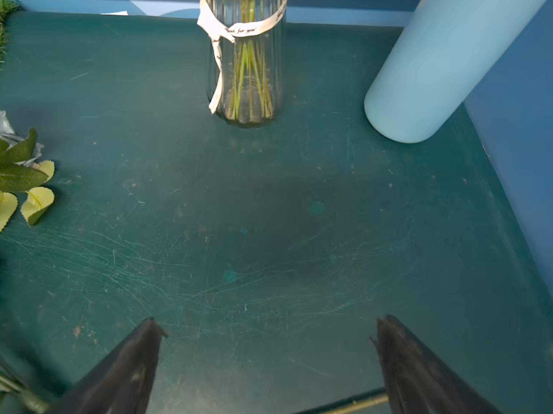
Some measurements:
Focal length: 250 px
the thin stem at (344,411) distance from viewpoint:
22.1 cm
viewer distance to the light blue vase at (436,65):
24.8 cm
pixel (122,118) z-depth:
31.4 cm
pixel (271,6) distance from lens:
20.7 cm
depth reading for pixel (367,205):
30.2 cm
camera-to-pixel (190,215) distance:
27.3 cm
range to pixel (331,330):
24.4 cm
